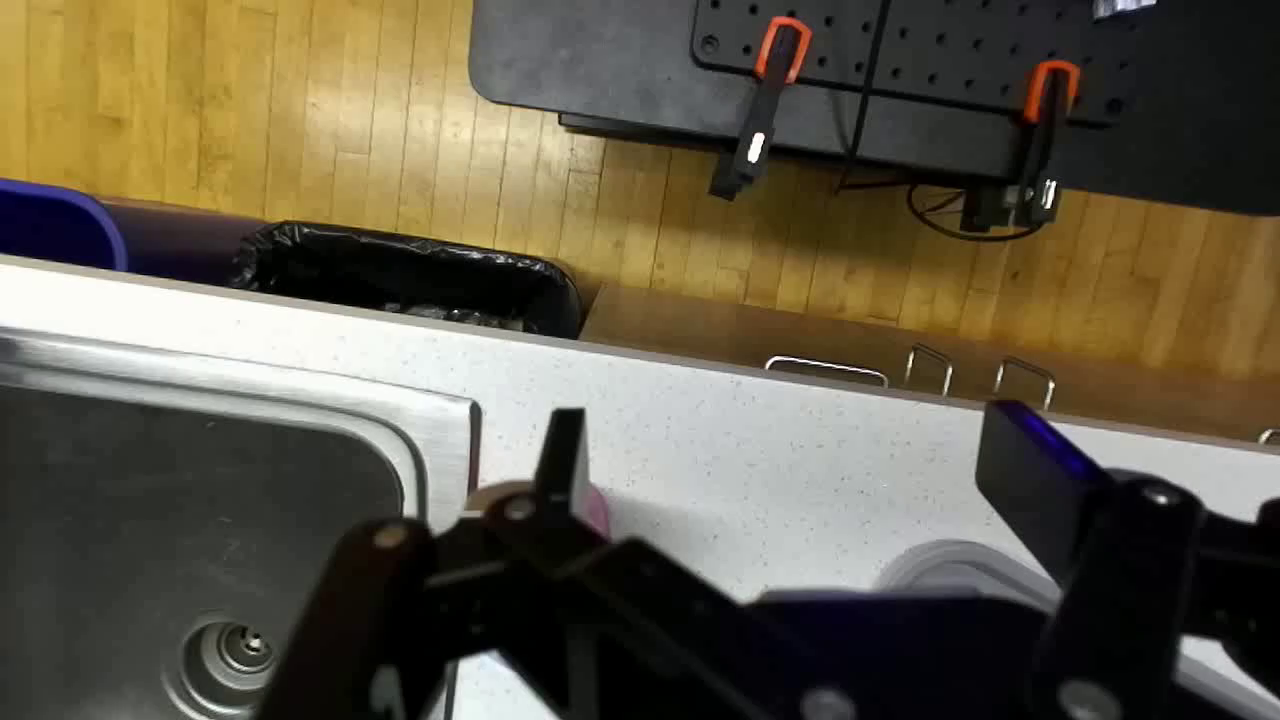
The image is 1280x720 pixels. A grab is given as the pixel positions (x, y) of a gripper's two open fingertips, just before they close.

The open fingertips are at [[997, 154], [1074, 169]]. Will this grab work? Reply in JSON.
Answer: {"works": true}

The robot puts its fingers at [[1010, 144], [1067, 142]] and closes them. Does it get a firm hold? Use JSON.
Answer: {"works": true}

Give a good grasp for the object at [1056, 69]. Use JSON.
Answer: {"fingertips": [[995, 170], [1076, 136]]}

